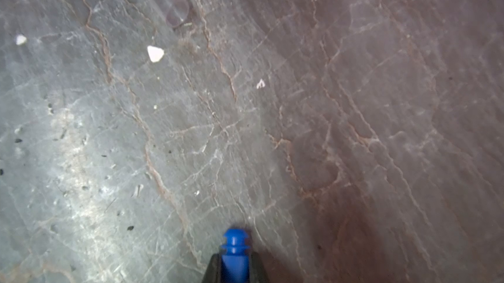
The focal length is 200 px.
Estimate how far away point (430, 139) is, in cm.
12.7
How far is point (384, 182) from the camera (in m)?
0.118
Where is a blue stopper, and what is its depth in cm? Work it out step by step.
Pixel: (235, 258)
Edges: (221, 256), (247, 256)
Span in the image = 247 - 221 = 26 px
Physical span ≈ 1.2 cm
Depth = focal length * physical span / span in the image = 200 * 1.2 / 26 = 9.2 cm
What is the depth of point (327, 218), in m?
0.111
